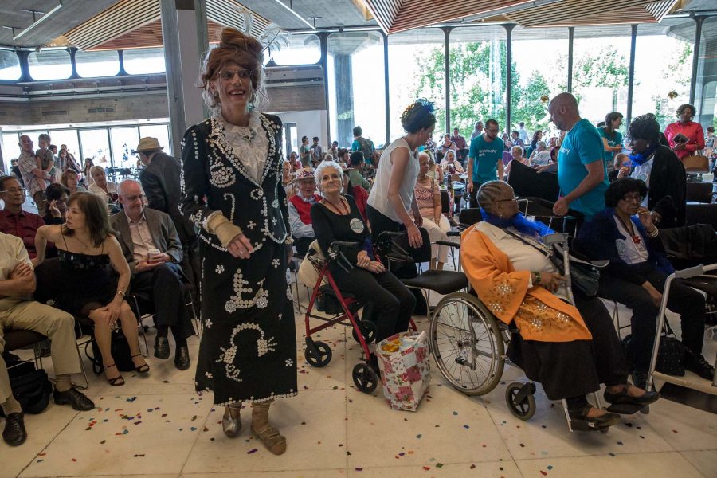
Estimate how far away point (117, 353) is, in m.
3.146
